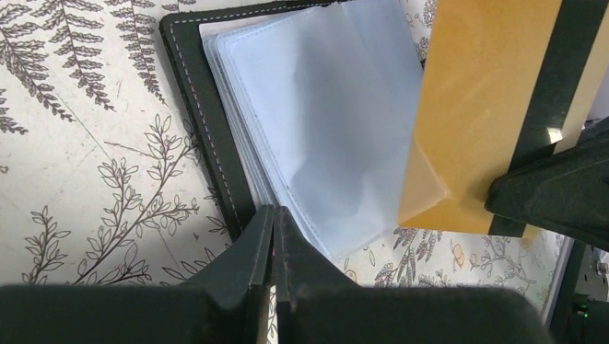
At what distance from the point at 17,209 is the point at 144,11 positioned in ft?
0.247

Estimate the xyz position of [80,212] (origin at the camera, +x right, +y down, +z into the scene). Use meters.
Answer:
(-0.065, 0.012, 0.111)

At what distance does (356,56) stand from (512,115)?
7.4cm

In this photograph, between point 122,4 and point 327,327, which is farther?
point 122,4

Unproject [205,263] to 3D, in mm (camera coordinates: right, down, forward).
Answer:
(-34, 32, 136)

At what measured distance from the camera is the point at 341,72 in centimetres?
17.5

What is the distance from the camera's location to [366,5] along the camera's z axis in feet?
0.642

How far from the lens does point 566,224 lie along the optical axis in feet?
0.467

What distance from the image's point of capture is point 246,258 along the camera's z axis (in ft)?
0.307

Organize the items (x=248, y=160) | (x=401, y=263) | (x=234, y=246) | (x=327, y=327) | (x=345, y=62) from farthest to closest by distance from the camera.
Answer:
1. (x=401, y=263)
2. (x=345, y=62)
3. (x=248, y=160)
4. (x=234, y=246)
5. (x=327, y=327)

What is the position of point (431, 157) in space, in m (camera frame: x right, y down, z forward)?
(0.045, -0.005, 0.143)

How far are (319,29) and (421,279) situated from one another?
0.142 m

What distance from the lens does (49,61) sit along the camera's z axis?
0.361 ft

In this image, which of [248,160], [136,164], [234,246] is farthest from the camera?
[248,160]

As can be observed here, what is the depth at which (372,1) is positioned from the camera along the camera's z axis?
0.657ft

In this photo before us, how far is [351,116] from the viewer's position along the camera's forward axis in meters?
0.176

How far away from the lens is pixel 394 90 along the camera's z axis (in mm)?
202

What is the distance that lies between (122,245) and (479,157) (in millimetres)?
123

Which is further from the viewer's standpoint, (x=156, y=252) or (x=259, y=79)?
(x=259, y=79)

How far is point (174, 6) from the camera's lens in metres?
0.140

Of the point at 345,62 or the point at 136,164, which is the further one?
the point at 345,62

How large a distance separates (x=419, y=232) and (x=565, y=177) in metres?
0.099

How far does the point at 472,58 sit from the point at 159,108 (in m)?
0.103
